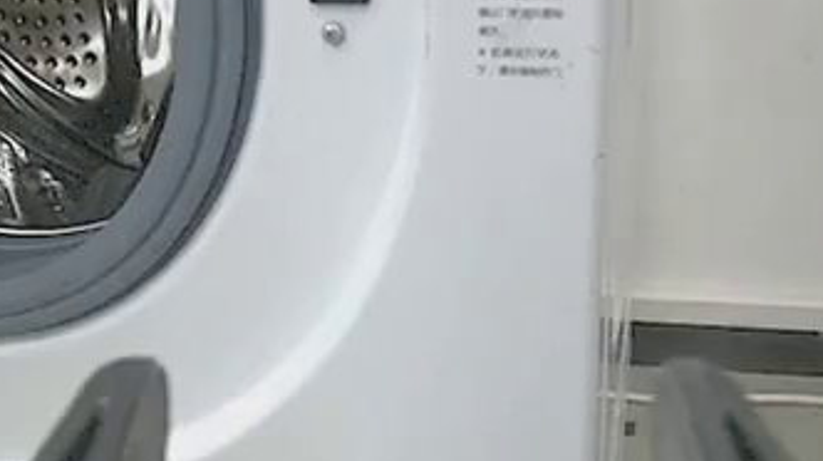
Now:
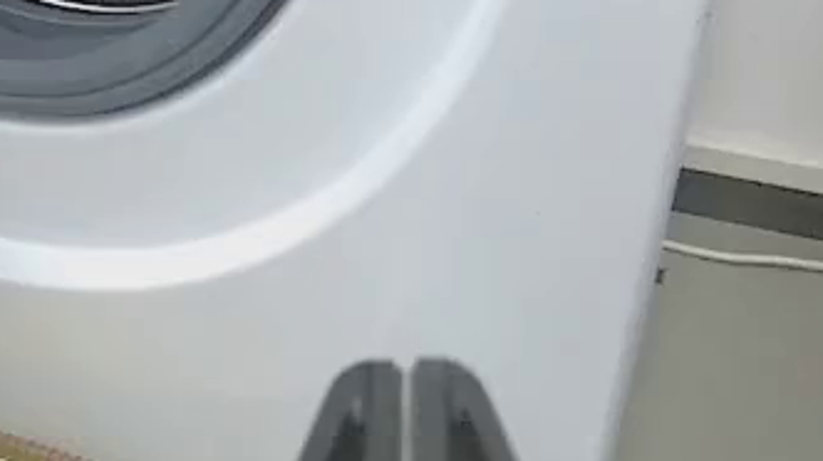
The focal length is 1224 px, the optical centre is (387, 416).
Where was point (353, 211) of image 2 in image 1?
[302, 385]
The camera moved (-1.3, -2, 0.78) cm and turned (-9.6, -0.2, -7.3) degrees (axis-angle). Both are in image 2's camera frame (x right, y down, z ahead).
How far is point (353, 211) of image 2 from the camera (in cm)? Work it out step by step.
In image 1: (302, 385)
Lens distortion: small
Corrected for the turn = (302, 385) rotated by (9.6, 0.2, 7.3) degrees = (323, 167)
Parallax in y = 167 − 211 = -44 px
Pixels from centre = 167 − 416 = -249 px
Depth = (focal length × move down − pixels from centre × move ahead) ÷ parallax = (1224 × (-2) − (-249) × 0.78) ÷ (-44) = (-2448 − (-194.22)) ÷ (-44) = -2253.78 ÷ (-44) = 51.2 cm
